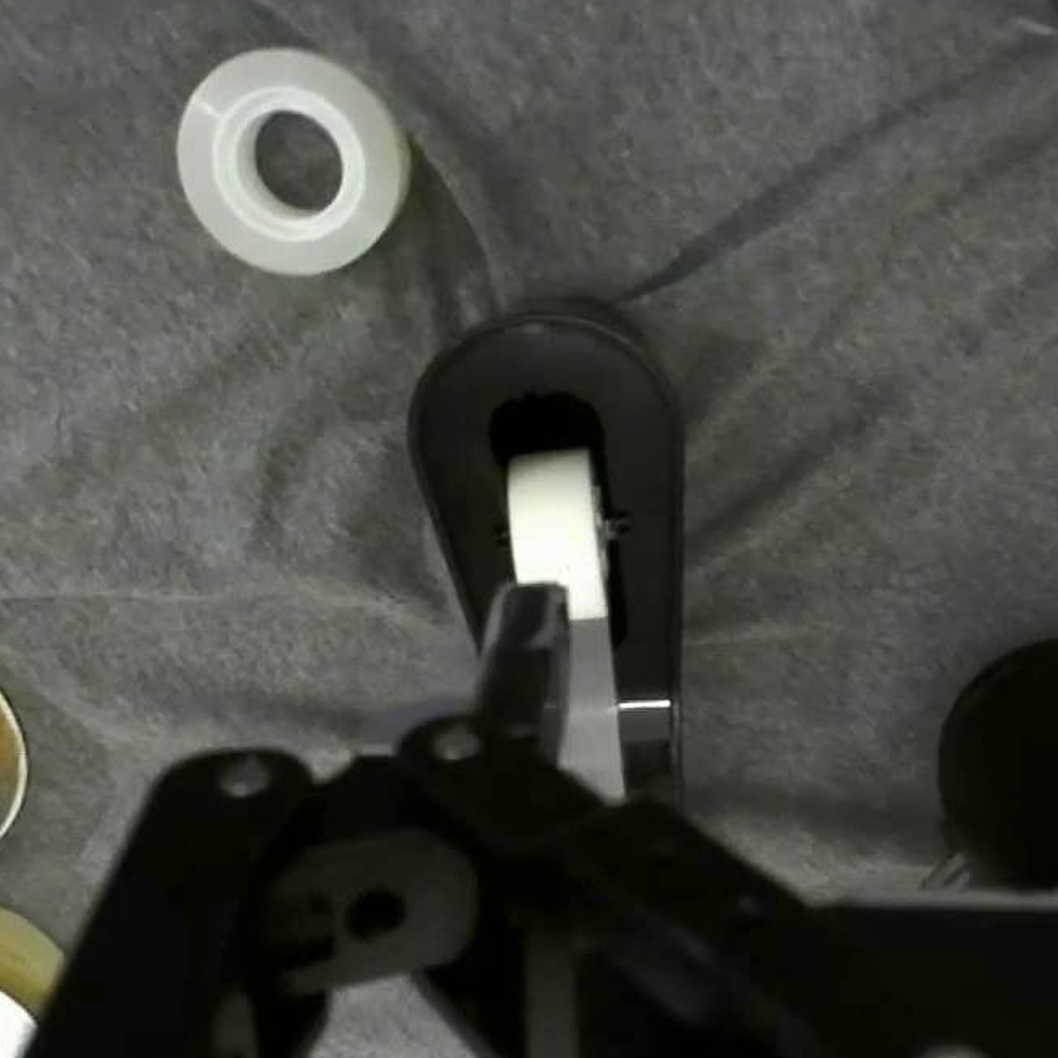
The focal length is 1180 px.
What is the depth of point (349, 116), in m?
0.286
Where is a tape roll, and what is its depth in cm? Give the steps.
Pixel: (289, 241)
Opposite edges: (222, 245), (356, 78)
Apparent span = √((356 − 222)² + (245 − 78)²) = 214 px
True span ≈ 5.3 cm
Distance from the camera = focal length × true span ÷ apparent span = 1180 × 5.3 ÷ 214 = 29.2 cm
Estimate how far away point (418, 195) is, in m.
0.307
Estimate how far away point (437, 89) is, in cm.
29.6
